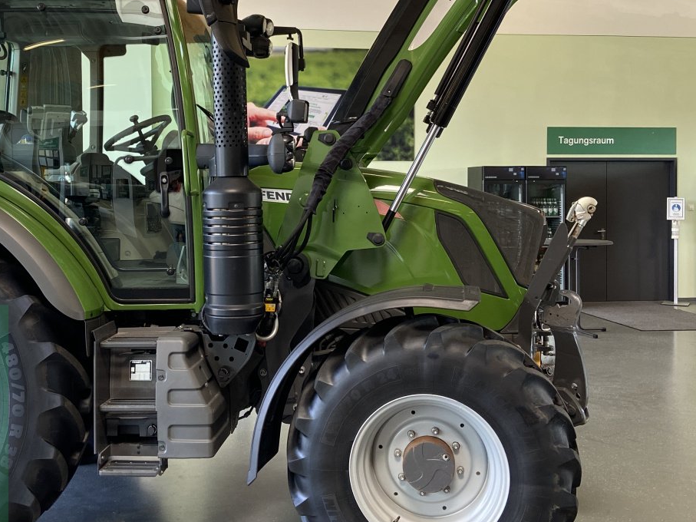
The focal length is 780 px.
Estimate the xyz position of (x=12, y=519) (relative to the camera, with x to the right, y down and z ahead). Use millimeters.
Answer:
(-1196, 918, 2760)

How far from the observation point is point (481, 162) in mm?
10197

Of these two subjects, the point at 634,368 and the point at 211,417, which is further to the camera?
the point at 634,368

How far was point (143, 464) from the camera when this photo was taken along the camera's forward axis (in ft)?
9.39

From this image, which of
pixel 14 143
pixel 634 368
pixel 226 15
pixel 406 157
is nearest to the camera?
pixel 226 15

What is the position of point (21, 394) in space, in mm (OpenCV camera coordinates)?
(-1171, 480, 2753)

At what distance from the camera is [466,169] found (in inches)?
402

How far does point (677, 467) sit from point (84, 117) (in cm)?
334

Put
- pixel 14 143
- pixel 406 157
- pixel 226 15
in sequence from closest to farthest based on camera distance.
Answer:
pixel 226 15, pixel 14 143, pixel 406 157

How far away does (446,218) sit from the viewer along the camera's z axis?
3.24m

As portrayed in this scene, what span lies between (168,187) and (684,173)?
927 centimetres

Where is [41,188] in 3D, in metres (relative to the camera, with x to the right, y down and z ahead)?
(-1.22, -0.29, 3.00)

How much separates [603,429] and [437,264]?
2.16 meters

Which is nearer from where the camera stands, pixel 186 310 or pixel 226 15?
pixel 226 15

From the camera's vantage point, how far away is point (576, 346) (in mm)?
3652

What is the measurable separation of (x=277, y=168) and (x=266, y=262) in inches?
21.0

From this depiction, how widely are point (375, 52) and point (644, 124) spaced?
8439 mm

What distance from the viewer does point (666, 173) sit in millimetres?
10721

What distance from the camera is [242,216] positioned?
8.90 feet

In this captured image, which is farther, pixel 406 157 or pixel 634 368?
pixel 406 157

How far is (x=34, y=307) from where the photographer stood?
2758 mm

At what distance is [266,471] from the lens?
4.01 m

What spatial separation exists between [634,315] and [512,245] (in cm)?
670
